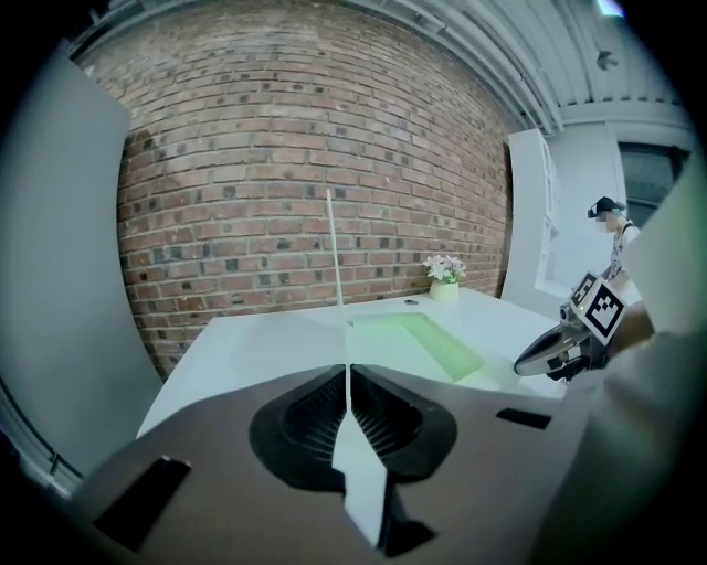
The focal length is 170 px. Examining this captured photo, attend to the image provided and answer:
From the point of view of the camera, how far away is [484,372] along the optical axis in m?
0.266

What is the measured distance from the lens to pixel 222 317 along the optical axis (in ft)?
1.588

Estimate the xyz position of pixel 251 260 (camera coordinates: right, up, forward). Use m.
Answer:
(-0.323, 0.068, 0.493)

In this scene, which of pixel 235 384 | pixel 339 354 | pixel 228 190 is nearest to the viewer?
pixel 235 384

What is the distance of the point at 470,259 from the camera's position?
882 mm

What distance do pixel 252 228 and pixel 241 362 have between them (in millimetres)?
389

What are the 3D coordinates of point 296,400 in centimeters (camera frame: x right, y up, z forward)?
(-2.3, -5.1, 6.1)

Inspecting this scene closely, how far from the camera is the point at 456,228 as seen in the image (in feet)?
2.558

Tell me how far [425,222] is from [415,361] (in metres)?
0.610

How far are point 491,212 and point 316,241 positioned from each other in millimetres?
1153

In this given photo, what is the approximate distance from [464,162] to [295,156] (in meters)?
0.886

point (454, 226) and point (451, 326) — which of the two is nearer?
point (451, 326)

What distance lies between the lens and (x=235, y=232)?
453mm

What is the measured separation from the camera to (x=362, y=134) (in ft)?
1.646

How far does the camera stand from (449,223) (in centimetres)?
75.0

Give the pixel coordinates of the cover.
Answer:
[334, 256]

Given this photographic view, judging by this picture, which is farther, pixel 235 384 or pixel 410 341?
pixel 410 341

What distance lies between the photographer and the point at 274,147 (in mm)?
422
